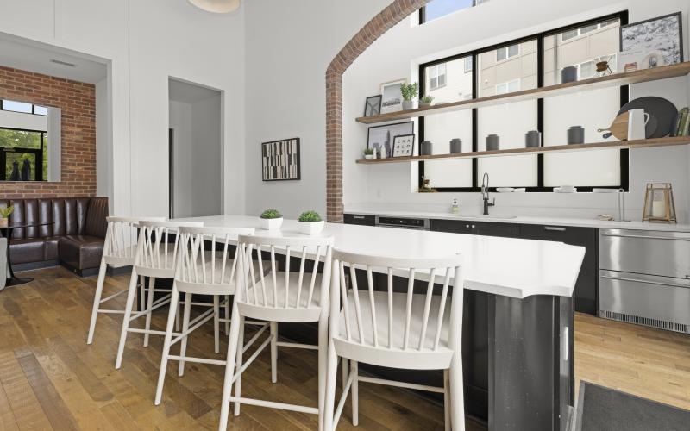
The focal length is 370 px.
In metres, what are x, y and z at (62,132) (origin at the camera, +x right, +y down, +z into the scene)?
(-4.36, -1.29, 5.70)

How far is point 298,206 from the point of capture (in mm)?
5227

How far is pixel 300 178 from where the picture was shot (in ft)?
17.0

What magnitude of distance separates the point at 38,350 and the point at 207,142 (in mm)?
5001

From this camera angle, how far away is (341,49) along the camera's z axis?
4.65 metres

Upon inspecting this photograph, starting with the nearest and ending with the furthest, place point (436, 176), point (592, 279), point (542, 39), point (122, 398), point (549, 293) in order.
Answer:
point (549, 293), point (122, 398), point (592, 279), point (542, 39), point (436, 176)

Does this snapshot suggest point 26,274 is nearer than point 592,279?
No

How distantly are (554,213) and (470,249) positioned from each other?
267 cm

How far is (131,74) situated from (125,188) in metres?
1.47

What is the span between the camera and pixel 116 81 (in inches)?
182

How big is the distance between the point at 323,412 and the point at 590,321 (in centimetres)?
262

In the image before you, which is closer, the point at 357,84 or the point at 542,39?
the point at 542,39

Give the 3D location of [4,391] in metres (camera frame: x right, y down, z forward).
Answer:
(-1.79, 0.93, 1.94)

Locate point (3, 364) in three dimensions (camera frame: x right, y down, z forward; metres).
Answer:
(-2.09, 0.91, 2.26)

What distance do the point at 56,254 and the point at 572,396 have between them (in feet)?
19.7

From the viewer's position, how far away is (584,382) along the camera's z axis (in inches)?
82.4

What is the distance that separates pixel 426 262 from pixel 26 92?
6.81 metres

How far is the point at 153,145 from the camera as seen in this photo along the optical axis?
503 centimetres

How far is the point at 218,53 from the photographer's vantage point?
221 inches

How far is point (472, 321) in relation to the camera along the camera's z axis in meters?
1.58

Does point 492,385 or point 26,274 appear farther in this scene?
point 26,274

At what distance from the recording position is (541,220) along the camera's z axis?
349 centimetres

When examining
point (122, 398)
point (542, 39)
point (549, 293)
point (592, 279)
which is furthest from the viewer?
point (542, 39)
